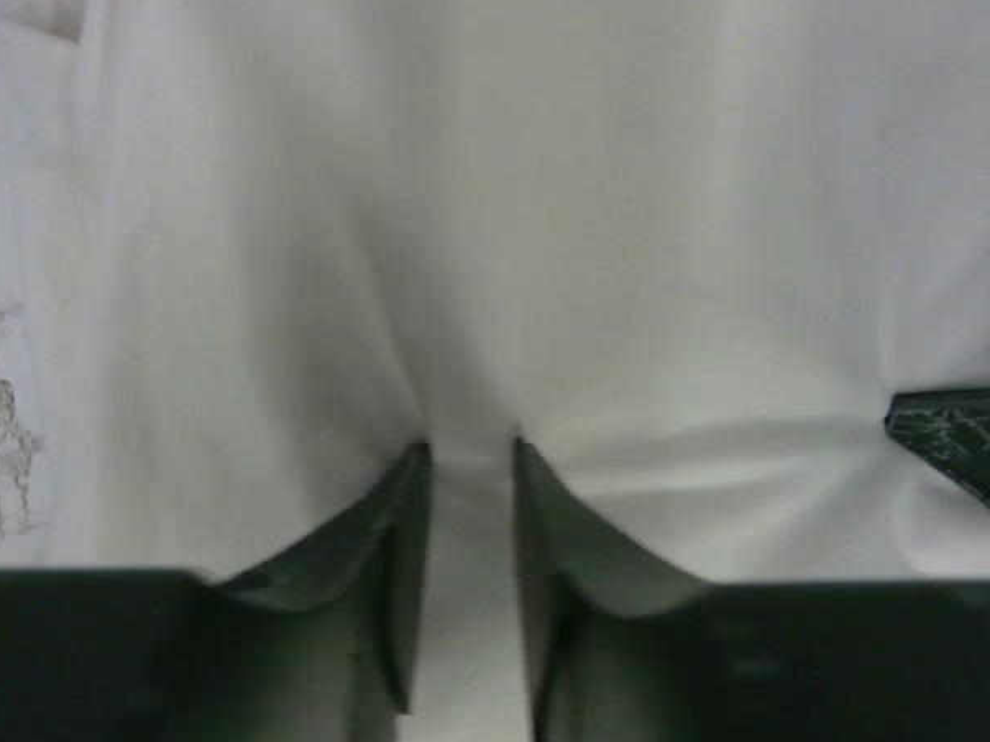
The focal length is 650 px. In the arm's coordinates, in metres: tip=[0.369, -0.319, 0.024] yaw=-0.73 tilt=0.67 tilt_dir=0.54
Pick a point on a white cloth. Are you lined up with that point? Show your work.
White cloth: pixel (659, 230)
Where the gripper would land if it went straight down: (466, 460)
Offset right in the image ≈ 0.040 m
Offset up in the image ≈ 0.052 m
Image right, in the arm's axes = (cos(yaw), sin(yaw)) = (cos(-0.73), sin(-0.73)) = (0.745, -0.667)
Image up, in the arm's axes = (-sin(yaw), cos(yaw)) = (0.667, 0.745)
Move = offset right × image right + offset up × image up = 0.040 × (0.745, -0.667) + 0.052 × (0.667, 0.745) = (0.064, 0.012) m
Target = tip + move = (0.369, -0.319) + (0.064, 0.012) = (0.433, -0.307) m
Distance to move = √(0.064² + 0.012²) = 0.065 m
Lined up (within 0.02 m)? 0.065 ≥ 0.02, so no
